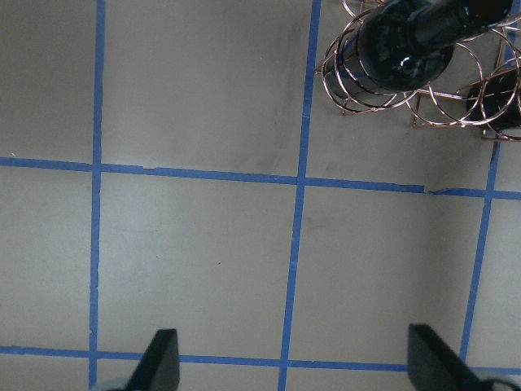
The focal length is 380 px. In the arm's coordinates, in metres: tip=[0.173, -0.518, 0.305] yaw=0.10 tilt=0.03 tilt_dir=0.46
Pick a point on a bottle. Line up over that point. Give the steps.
Bottle: pixel (400, 49)
Going straight down, the gripper lands at: (264, 223)
Offset right in the picture ~ 0.089 m
Offset up in the picture ~ 0.150 m
Picture right, in the arm's axes = (cos(yaw), sin(yaw)) = (cos(0.10), sin(0.10)) = (0.995, 0.100)
Picture up, in the arm's axes = (-sin(yaw), cos(yaw)) = (-0.100, 0.995)
Move = offset right * picture right + offset up * picture up = 0.089 * (0.995, 0.100) + 0.150 * (-0.100, 0.995) = (0.074, 0.158) m
New position = tip + move = (0.173, -0.518) + (0.074, 0.158) = (0.247, -0.360) m
Length of the move = sqrt(0.074**2 + 0.158**2) = 0.174 m
Lined up before the move (within 0.02 m)? 0.174 >= 0.02, so no
